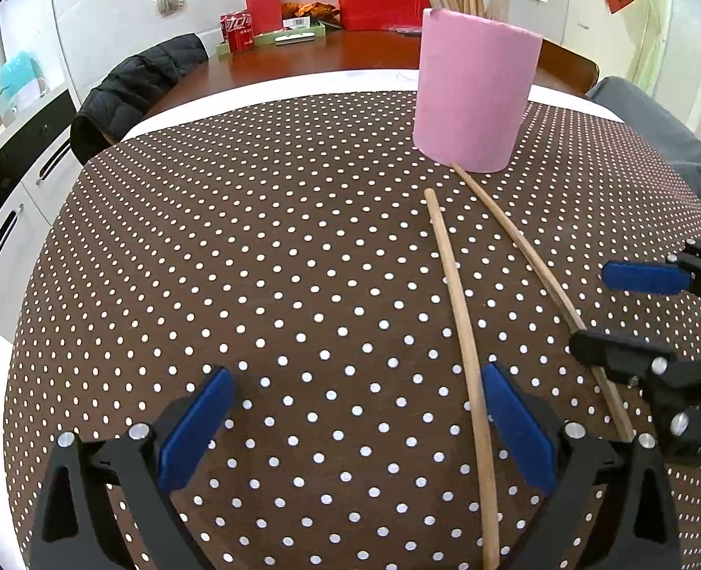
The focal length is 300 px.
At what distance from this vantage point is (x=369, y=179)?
0.175 metres

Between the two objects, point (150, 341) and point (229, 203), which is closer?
point (150, 341)

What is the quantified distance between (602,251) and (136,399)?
26.5 centimetres

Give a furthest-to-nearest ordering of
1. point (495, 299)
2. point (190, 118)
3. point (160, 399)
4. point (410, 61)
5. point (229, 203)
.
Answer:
point (410, 61), point (190, 118), point (229, 203), point (495, 299), point (160, 399)

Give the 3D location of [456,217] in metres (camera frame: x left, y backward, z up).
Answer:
(-0.059, -0.156, 0.037)

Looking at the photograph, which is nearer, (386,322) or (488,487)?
(488,487)

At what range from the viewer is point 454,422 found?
0.096 m

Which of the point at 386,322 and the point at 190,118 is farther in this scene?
the point at 190,118

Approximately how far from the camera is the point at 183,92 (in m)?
0.356

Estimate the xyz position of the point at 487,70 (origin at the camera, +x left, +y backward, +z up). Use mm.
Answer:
(-77, -125, 121)

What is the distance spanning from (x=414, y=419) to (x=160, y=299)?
12.6 cm

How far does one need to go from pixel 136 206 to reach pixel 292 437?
190 millimetres

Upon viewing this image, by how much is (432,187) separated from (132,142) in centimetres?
32.1

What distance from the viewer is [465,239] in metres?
0.146

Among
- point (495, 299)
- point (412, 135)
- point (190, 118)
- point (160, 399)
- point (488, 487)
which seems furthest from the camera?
point (190, 118)

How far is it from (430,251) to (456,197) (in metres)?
0.049

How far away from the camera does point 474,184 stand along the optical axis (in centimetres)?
16.8

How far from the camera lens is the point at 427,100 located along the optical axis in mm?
173

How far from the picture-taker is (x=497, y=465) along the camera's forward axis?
8.7 centimetres

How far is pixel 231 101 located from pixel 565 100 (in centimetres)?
47.6

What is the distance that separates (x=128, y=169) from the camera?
0.670 ft

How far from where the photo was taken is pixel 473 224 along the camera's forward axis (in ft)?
0.500

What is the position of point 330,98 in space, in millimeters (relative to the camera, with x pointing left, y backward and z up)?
(21, -261, 188)
